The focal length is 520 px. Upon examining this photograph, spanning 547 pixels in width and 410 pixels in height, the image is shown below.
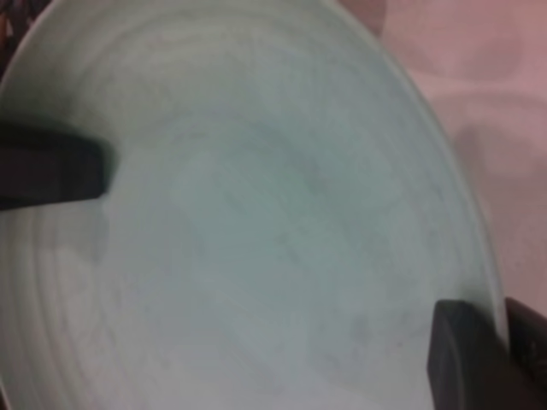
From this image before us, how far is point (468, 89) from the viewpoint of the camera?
25.9cm

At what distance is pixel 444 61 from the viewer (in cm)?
27.1

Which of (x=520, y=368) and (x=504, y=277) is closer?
(x=520, y=368)

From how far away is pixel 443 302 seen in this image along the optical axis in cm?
12.2

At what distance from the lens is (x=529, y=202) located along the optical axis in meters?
0.230

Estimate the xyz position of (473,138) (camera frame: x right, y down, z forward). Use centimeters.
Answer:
(9.9, -3.4, 25.3)

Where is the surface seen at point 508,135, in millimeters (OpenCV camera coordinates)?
(110, -34, 240)

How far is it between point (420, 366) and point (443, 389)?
0.037 metres

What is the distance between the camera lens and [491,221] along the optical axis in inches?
9.49

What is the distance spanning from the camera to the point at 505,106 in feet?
0.800

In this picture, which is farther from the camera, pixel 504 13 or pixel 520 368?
pixel 504 13

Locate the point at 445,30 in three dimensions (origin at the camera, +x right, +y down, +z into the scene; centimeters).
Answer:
(9.2, -9.4, 27.3)

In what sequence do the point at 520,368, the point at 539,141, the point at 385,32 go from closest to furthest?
the point at 520,368, the point at 539,141, the point at 385,32

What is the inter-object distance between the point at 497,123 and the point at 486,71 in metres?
0.028

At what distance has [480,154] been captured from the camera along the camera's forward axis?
0.818ft

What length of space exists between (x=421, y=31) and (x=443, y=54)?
0.021 meters

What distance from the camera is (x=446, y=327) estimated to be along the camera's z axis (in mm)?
112

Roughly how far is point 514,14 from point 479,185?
82 millimetres

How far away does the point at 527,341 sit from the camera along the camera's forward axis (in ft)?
0.361

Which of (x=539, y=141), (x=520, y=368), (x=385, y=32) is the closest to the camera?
(x=520, y=368)

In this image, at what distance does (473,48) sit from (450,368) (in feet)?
0.659

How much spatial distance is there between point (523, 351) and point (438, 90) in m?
0.187
